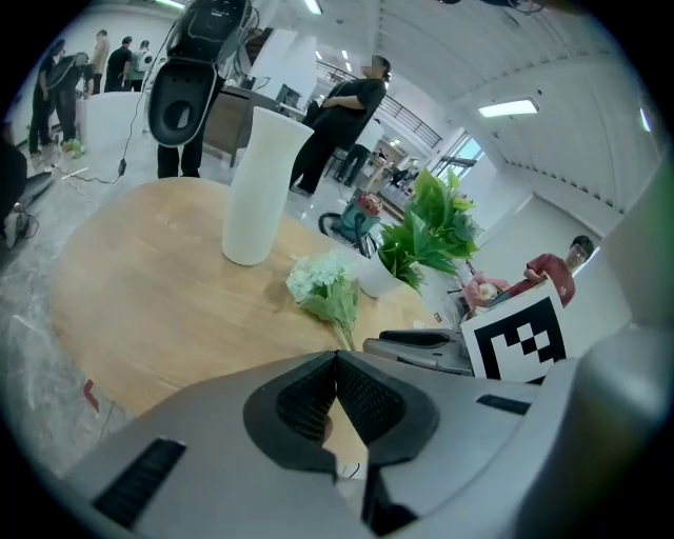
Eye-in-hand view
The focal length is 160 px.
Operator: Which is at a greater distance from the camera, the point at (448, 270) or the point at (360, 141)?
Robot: The point at (360, 141).
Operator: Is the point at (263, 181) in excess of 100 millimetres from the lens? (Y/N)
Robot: Y.
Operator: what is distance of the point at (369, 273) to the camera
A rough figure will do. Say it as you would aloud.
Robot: Three hundred eighty-one millimetres.
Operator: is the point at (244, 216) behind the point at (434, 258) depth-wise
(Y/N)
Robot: N.
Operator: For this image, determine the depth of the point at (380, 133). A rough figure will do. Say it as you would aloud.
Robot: Two thousand one hundred eighty millimetres.
